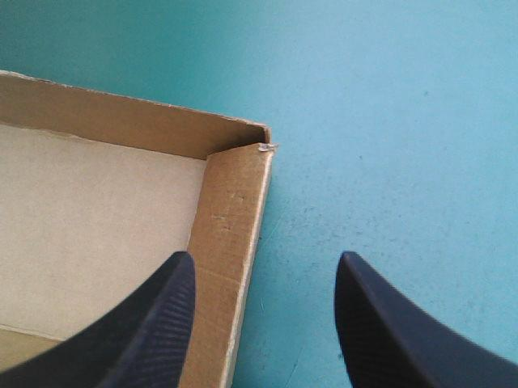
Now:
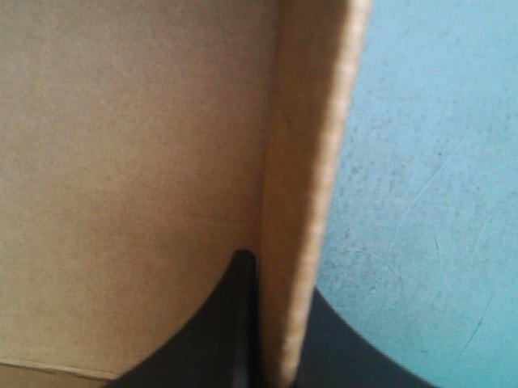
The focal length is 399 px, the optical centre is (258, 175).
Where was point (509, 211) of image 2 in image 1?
[311, 276]
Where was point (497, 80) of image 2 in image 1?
[296, 187]
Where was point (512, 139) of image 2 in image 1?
[309, 225]
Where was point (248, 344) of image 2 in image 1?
on the gripper
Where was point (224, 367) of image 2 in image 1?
on the gripper
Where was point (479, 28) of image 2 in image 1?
[282, 155]
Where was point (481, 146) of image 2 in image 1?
[288, 231]
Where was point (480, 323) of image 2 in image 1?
[294, 363]
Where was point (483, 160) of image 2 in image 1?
[290, 241]
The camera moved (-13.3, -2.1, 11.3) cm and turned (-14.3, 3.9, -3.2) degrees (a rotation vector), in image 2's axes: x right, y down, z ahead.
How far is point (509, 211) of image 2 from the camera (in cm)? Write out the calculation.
Same point in image 1: (311, 276)
Lens distortion: small
Corrected for the turn = (311, 276) rotated by (14.3, -3.9, 3.2) degrees = (279, 176)
Disparity in x = 279 - 509 = -230 px
Pixels from centre = 279 - 258 = 21 px
Depth = (focal length * move right - pixels from centre * move ahead) / disparity = (399 * (-13.3) - 21 * 11.3) / (-230) = (-5306.7 - 237.3) / (-230) = -5544 / (-230) = 24.1 cm
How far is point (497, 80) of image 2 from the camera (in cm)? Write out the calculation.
Same point in image 1: (296, 187)
Lens distortion: small
Corrected for the turn = (296, 187) rotated by (14.3, -3.9, 3.2) degrees = (271, 88)
Disparity in x = 271 - 497 = -226 px
Pixels from centre = 271 - 258 = 13 px
Depth = (focal length * move right - pixels from centre * move ahead) / disparity = (399 * (-13.3) - 13 * 11.3) / (-226) = (-5306.7 - 146.9) / (-226) = -5453.6 / (-226) = 24.1 cm
